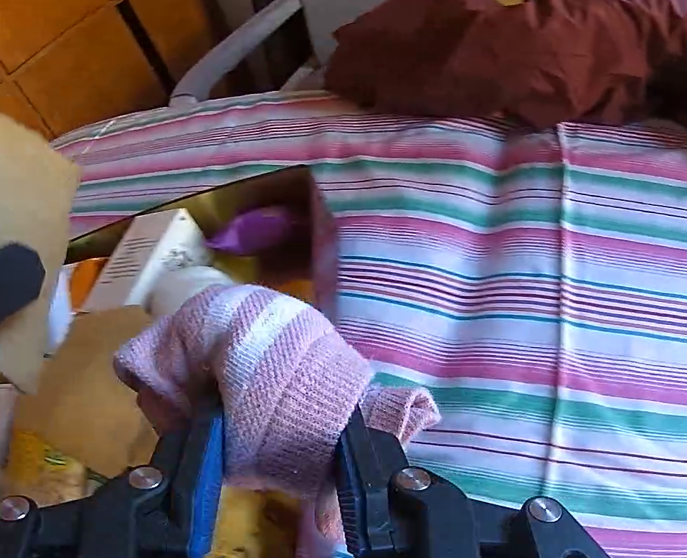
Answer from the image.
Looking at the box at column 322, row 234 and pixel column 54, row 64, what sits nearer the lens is the box at column 322, row 234.
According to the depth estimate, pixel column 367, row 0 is 32.2 inches from the camera.
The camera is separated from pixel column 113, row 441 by 6.8 inches.
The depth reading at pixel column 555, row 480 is 7.0 inches.
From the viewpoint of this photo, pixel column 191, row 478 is 2.9 inches away.
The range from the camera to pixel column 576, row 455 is 7.2 inches.
